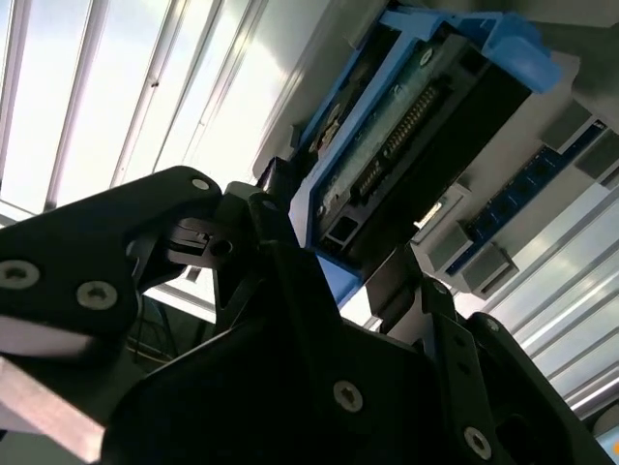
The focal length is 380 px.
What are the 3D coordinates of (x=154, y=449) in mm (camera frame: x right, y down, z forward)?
(-22, 31, 54)

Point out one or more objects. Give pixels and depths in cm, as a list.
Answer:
- disk (406, 126): 10.2 cm

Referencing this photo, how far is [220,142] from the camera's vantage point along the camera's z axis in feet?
0.861

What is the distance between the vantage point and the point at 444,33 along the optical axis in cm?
10.3

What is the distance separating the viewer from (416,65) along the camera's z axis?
0.111 meters

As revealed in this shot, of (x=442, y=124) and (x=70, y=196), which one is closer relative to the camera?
(x=442, y=124)

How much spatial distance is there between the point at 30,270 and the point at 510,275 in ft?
0.960

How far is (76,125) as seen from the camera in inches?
10.17

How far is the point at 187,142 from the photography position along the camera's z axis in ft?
0.864

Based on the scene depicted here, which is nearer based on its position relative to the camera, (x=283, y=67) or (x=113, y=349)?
(x=113, y=349)

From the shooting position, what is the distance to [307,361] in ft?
0.225

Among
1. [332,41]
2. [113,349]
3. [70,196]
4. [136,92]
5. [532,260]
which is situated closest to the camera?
[113,349]

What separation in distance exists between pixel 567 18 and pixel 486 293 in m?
0.201

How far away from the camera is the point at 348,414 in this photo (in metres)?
0.063

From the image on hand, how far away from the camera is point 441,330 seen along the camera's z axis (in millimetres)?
97

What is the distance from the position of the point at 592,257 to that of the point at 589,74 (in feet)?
0.841

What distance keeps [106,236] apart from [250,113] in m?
0.190

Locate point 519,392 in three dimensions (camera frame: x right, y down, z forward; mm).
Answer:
(54, 42, 98)
